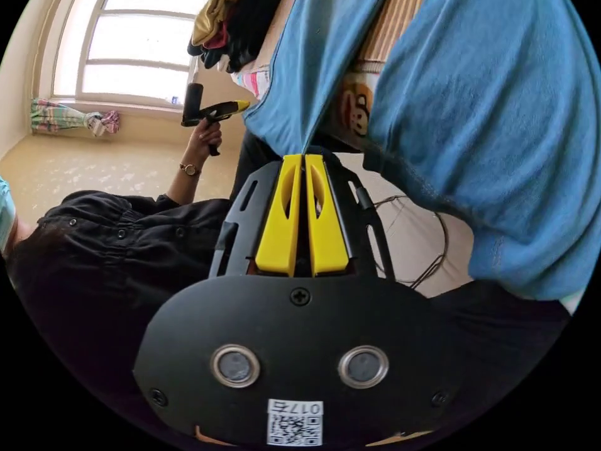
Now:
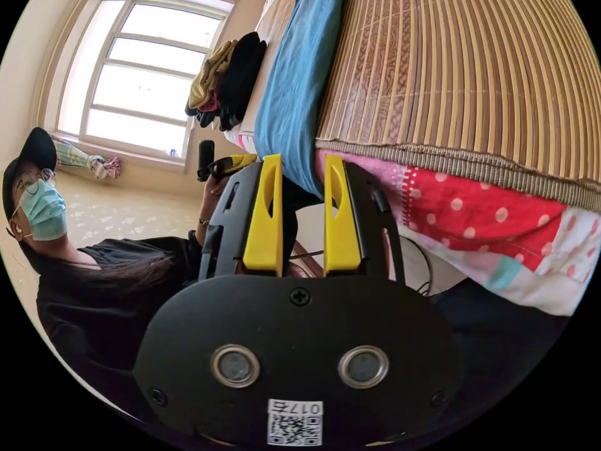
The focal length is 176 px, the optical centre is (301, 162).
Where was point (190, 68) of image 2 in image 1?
[194, 9]
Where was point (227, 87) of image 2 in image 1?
[240, 17]
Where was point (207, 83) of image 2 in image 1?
[215, 13]
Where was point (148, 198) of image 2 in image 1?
[149, 149]
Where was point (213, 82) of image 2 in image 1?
[222, 12]
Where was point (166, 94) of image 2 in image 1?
[168, 39]
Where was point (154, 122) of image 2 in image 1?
[154, 69]
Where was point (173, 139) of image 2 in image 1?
[174, 85]
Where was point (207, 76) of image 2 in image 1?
[215, 5]
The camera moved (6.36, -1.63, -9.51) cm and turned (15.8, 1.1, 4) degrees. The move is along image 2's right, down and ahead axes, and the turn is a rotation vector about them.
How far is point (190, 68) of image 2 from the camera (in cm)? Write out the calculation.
Match in image 1: (194, 9)
Lens distortion: too large to triangulate
Depth ~ 160.1 cm
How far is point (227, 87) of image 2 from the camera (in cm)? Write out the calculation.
Match in image 1: (240, 17)
Lens distortion: too large to triangulate
Depth ~ 66.3 cm
